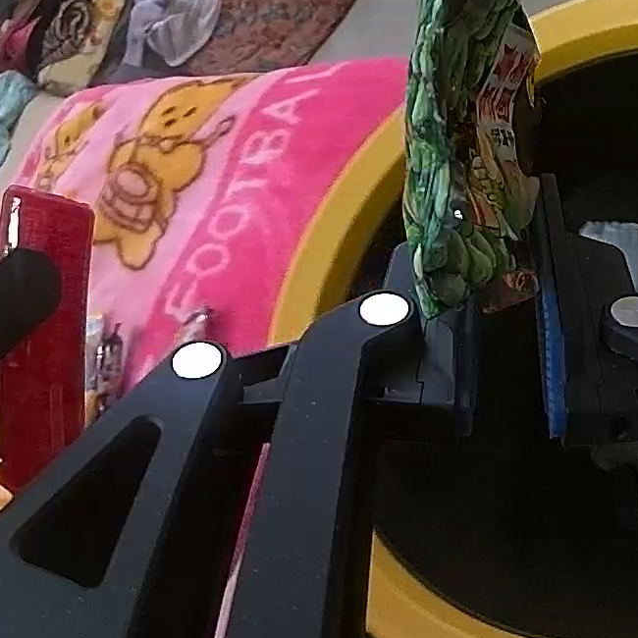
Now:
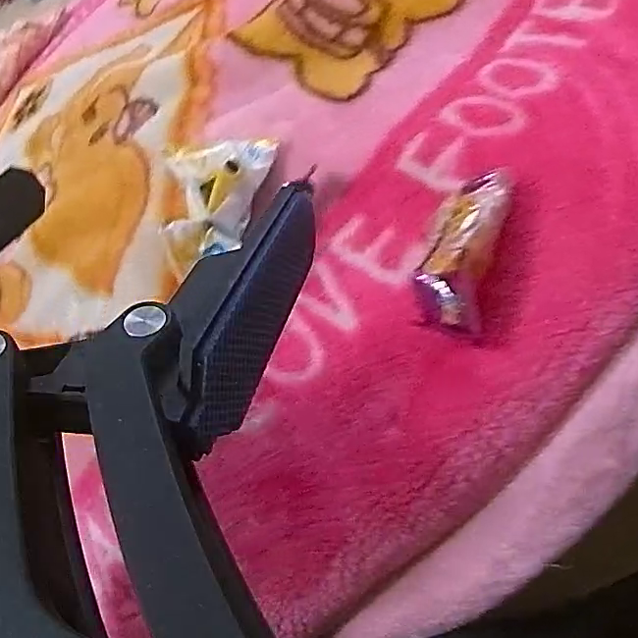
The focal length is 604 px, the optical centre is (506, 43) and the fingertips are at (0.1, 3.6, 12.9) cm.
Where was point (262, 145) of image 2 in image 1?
[97, 317]
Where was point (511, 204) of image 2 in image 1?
[209, 326]
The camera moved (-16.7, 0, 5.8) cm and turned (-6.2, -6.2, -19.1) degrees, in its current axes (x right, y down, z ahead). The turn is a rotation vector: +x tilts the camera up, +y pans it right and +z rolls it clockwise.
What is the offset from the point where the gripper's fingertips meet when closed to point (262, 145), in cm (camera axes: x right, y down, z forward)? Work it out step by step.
In image 1: (97, 317)
Lens distortion: too large to triangulate
Depth ≈ 32.1 cm
Right of the camera ≈ -13.9 cm
Down from the camera ≈ 5.8 cm
From the fingertips = (right, down, depth) − fingertips = (-13.9, 5.8, 32.1) − (0.1, 3.6, 12.9) = (-14.0, 2.2, 19.2) cm
Between the fingers? no
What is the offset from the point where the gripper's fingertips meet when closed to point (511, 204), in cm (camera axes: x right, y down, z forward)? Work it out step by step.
In image 1: (209, 326)
Lens distortion: too large to triangulate
Depth ≈ 25.3 cm
Right of the camera ≈ 0.2 cm
Down from the camera ≈ 6.9 cm
From the fingertips = (right, down, depth) − fingertips = (0.2, 6.9, 25.3) − (0.1, 3.6, 12.9) = (0.1, 3.3, 12.4) cm
Between the fingers? no
